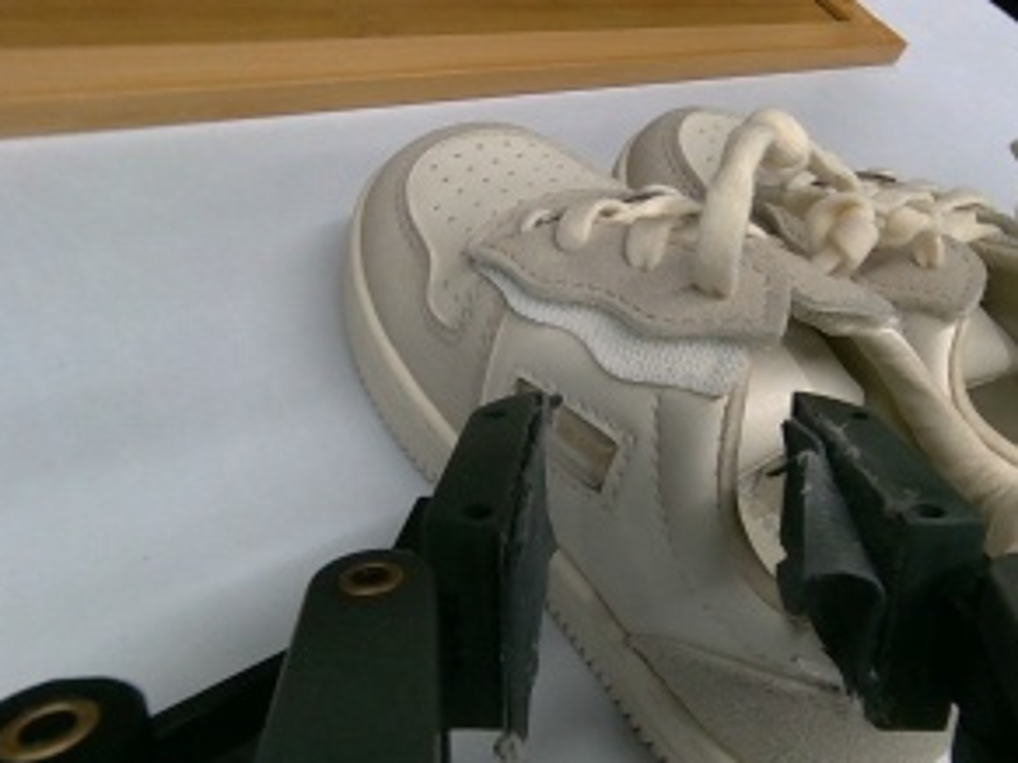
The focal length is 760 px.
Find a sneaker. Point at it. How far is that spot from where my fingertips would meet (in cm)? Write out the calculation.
Where the fingertips would meet: at (670, 470), depth ~ 11.4 cm
Sneaker: at (550, 281), depth ~ 10.9 cm
Ahead = object depth - fingertip depth = 10.9 - 11.4 = -0.5 cm
Right of the fingertips ~ -1.7 cm
Down from the fingertips ~ -2.7 cm
Straight-line distance = sqrt(ahead**2 + right**2 + down**2) = sqrt((-0.5)**2 + (-1.7)**2 + (-2.7)**2) = 3.2 cm
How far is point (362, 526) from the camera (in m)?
0.148
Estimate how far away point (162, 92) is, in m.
0.187
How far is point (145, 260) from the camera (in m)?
0.167
